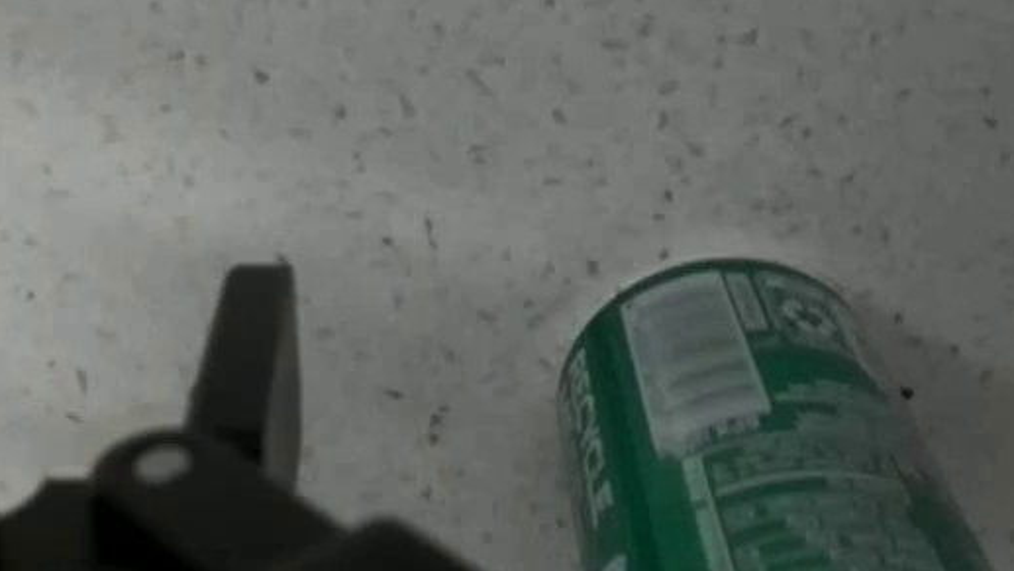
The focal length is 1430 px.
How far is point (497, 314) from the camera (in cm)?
25.7
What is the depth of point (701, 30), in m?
0.233
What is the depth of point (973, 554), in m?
0.192
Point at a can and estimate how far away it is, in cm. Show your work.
Pixel: (771, 462)
Edges: (567, 454), (920, 437)
Apparent span = √((920 - 567)² + (454 - 437)²) = 353 px
Physical span ≈ 5.4 cm
Depth = focal length · physical span / apparent span = 1430 · 5.4 / 353 = 21.9 cm
